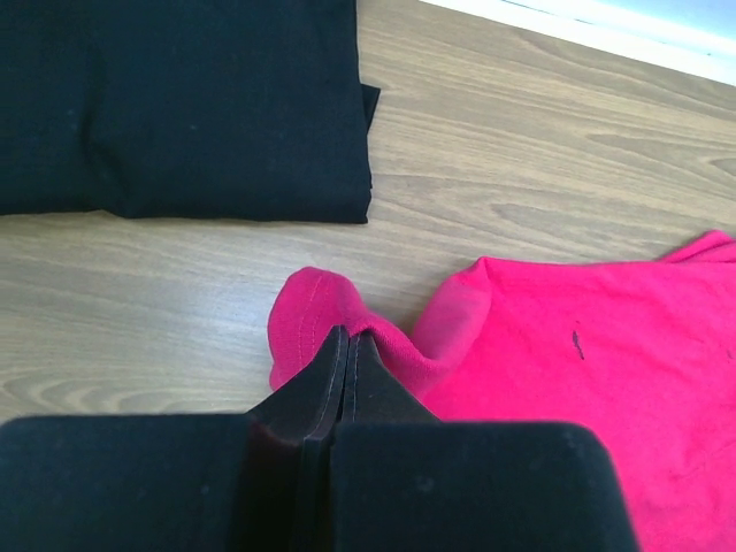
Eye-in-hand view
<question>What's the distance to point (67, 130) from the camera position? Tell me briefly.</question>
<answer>In camera coordinates, point (67, 130) has a depth of 23.0 cm.</answer>
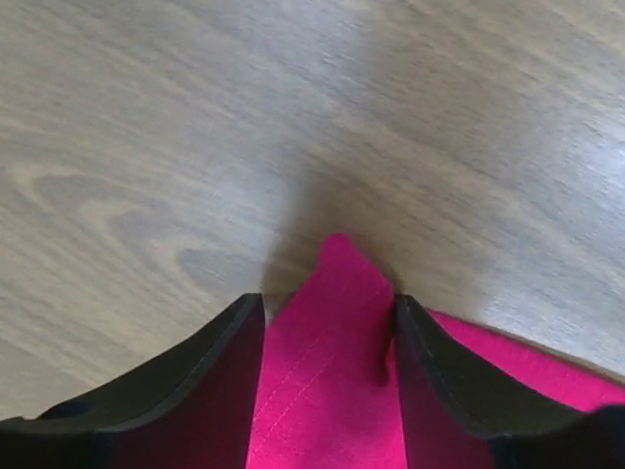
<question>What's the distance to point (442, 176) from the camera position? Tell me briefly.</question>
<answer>In camera coordinates, point (442, 176) has a depth of 13.8 cm.</answer>
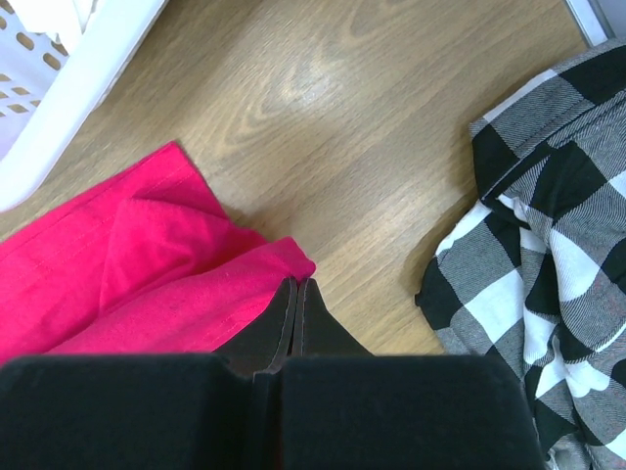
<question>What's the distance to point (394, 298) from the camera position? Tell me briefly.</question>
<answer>In camera coordinates, point (394, 298) has a depth of 26.4 cm.</answer>
